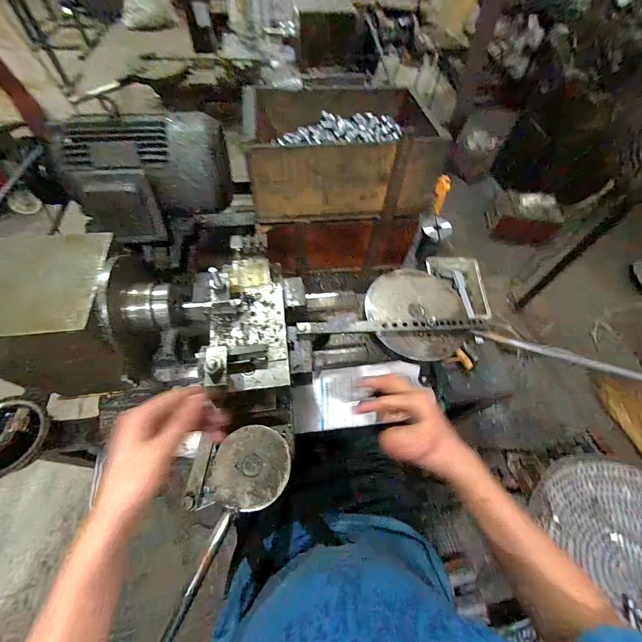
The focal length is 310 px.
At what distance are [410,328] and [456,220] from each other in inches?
80.78

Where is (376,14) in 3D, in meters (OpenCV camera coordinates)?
(0.179, -1.000, 1.003)

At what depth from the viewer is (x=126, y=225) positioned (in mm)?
597

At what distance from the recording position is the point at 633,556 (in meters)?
0.56

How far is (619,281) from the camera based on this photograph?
1829 mm

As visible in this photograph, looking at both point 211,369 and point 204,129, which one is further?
point 204,129

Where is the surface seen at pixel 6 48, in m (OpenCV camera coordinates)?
(-0.617, -0.534, 0.603)

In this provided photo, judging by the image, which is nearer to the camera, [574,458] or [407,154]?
[407,154]

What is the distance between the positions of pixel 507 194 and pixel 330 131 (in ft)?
5.84

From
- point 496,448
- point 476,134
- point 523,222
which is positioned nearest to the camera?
point 496,448

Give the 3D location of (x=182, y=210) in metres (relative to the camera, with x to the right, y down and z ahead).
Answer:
(-0.293, -0.235, 0.652)

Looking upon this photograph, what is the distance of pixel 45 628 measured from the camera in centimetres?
23.3

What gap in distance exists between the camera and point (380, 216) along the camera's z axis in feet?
2.10

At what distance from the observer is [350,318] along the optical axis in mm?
602

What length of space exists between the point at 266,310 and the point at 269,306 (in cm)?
1.0

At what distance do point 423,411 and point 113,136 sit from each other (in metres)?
0.68

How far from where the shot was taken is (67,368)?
61.5 centimetres

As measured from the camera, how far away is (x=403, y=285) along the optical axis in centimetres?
59.1

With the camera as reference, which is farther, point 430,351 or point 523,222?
point 523,222

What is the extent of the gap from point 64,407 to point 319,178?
67.1 cm

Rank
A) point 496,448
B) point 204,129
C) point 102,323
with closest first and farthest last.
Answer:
point 102,323 < point 204,129 < point 496,448

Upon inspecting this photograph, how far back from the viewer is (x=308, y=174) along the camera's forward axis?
56.1 centimetres

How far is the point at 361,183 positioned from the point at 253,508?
1.810 feet
